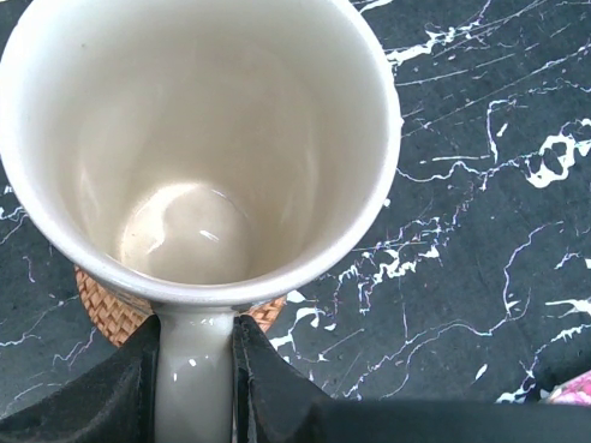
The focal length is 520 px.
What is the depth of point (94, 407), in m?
0.081
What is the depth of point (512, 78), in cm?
30.9
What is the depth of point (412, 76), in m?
0.299
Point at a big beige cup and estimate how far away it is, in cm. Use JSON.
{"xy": [196, 109], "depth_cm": 16.2}
